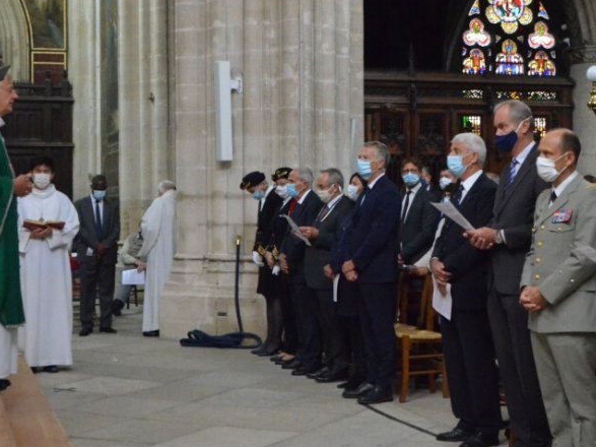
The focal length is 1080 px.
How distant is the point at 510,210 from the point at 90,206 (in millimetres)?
7027

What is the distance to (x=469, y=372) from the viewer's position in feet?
20.1

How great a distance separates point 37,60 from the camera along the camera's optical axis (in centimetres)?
2231

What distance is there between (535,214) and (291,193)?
433 cm

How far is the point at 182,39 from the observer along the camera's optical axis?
11464 millimetres

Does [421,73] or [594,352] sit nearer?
[594,352]

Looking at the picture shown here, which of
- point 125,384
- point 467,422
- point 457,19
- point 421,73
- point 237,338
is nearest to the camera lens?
point 467,422

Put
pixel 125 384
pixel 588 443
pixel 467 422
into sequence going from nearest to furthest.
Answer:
pixel 588 443 < pixel 467 422 < pixel 125 384

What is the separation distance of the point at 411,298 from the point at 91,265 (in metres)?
4.47

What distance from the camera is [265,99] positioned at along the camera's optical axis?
11.0 metres

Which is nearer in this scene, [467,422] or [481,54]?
[467,422]

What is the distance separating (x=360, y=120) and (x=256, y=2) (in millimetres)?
1695

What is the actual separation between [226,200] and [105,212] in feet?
5.23

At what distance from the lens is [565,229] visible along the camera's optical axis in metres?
5.09

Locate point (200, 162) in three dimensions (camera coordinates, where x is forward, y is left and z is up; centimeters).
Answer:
(1134, 103, 65)

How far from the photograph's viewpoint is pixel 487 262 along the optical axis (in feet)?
19.9

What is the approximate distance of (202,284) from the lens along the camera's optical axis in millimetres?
11164

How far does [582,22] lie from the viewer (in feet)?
59.7

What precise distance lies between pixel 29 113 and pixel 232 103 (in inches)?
468

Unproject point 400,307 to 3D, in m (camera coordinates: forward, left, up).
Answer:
(8.67, -0.82, -0.67)

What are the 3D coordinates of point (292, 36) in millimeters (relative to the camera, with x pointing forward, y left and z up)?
(10881, 51, 1902)

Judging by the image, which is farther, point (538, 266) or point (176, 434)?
point (176, 434)

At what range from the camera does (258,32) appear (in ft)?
36.1
